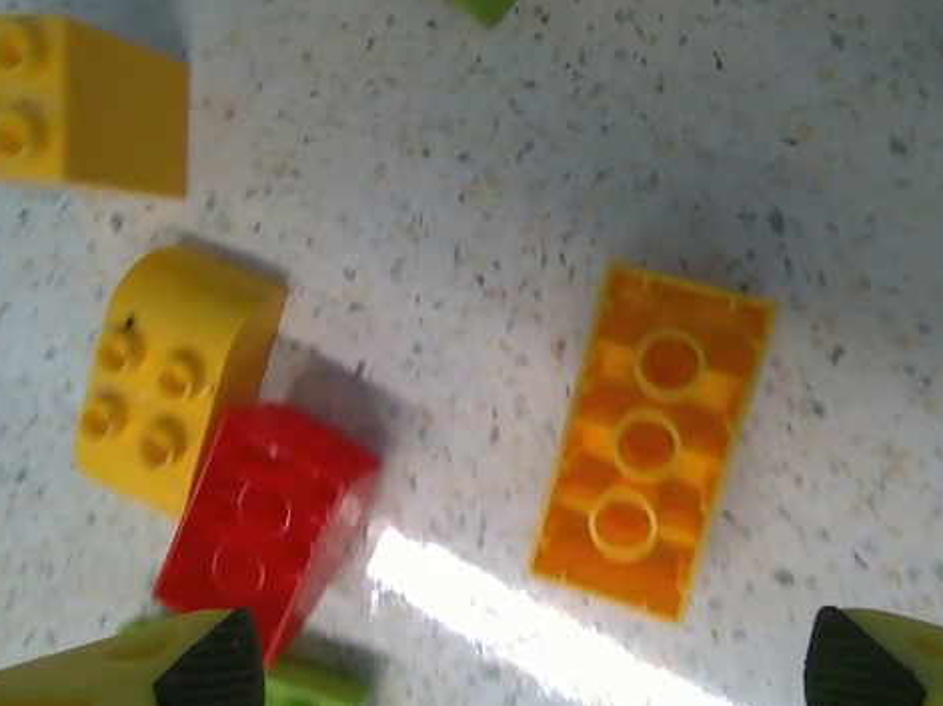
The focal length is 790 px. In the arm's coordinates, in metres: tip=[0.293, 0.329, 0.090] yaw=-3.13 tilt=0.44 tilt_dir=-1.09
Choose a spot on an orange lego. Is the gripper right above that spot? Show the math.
Orange lego: at (653, 441)
Going straight down, the gripper lands at: (596, 516)
Offset right in the image: about 0.011 m
Offset up in the image: about 0.015 m
Image right, in the arm's axes = (cos(yaw), sin(yaw)) = (cos(-3.13), sin(-3.13)) = (-1.000, -0.012)
Image up, in the arm's axes = (-sin(yaw), cos(yaw)) = (0.012, -1.000)
Move = offset right * image right + offset up * image up = 0.011 * (-1.000, -0.012) + 0.015 * (0.012, -1.000) = (-0.011, -0.015) m
New position = tip + move = (0.293, 0.329) + (-0.011, -0.015) = (0.282, 0.314) m
Length of the move = sqrt((-0.011)^2 + (-0.015)^2) = 0.019 m
Lined up (within 0.02 m)? 0.019 < 0.02, so yes
